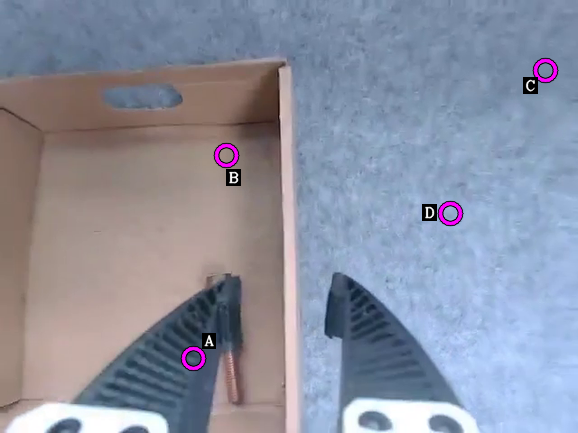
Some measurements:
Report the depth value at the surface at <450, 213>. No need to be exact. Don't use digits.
Twenty-six centimetres
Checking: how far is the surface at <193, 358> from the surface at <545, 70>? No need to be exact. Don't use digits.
Twenty-nine centimetres
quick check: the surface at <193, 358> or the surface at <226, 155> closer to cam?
The surface at <193, 358>
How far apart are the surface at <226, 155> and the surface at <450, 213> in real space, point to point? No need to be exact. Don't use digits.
Fifteen centimetres
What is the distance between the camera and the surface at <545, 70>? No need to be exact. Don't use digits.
Twenty-seven centimetres
